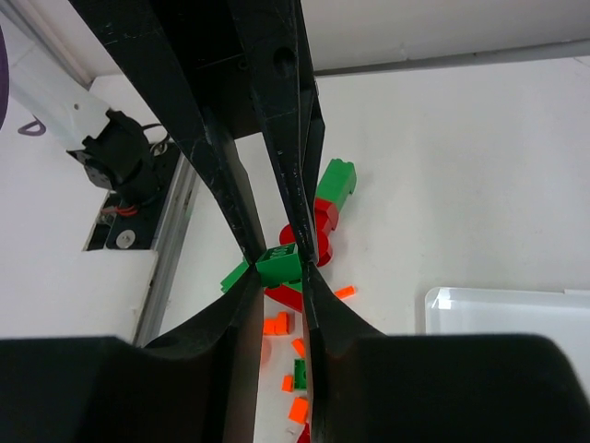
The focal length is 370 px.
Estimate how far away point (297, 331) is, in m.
0.425
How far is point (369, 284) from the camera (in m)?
0.437
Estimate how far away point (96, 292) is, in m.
0.502
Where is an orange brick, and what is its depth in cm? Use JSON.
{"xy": [300, 408], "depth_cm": 37.4}
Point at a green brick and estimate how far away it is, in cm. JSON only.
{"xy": [279, 267], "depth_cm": 13.5}
